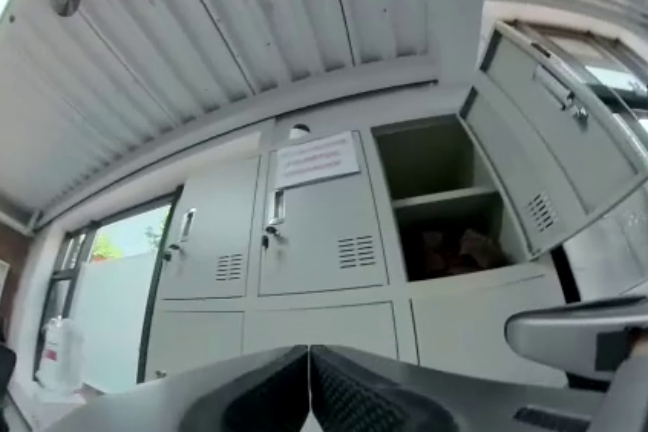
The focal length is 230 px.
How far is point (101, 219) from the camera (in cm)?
231.5
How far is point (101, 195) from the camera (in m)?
1.939
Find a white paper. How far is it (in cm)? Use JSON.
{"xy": [314, 158], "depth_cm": 57.7}
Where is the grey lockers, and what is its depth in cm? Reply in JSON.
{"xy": [322, 227], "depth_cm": 48.5}
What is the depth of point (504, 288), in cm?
32.0
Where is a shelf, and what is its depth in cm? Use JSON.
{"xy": [440, 199], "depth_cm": 49.0}
